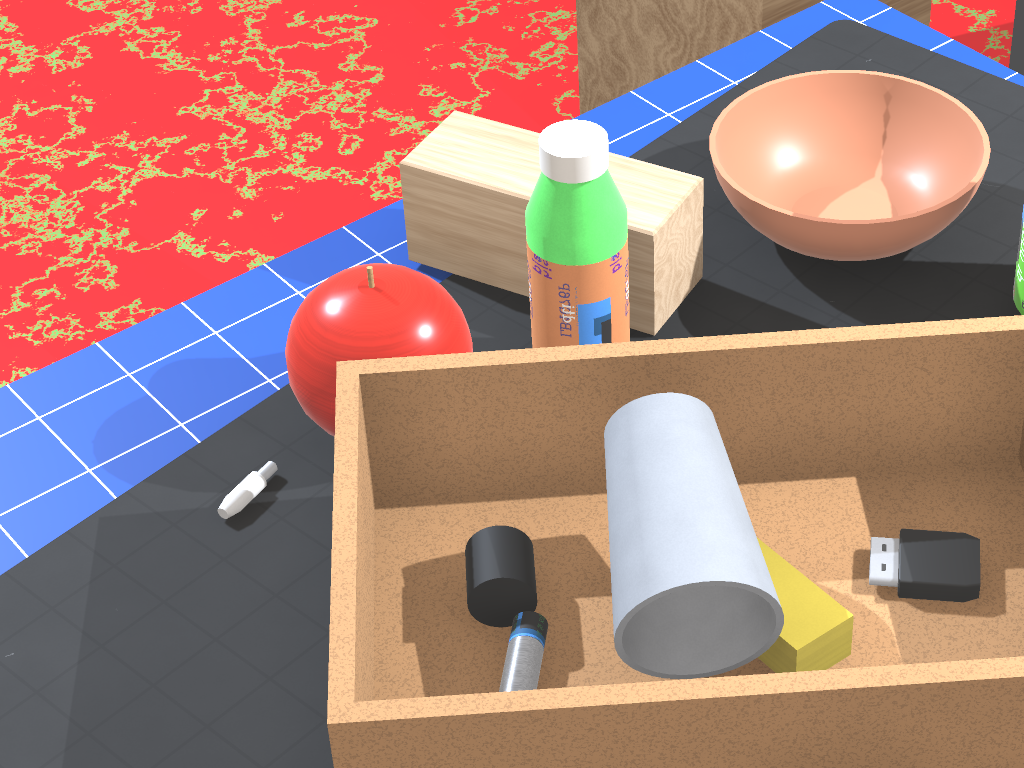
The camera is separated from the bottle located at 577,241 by 939 mm.
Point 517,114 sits 2725 mm from the camera.
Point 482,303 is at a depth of 1053 mm.
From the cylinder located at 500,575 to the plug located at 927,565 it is 175 mm.
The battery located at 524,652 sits 851 mm from the camera.
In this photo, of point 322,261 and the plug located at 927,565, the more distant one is point 322,261.
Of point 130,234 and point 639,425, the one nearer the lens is point 639,425.
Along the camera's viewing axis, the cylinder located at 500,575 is 864 mm out.
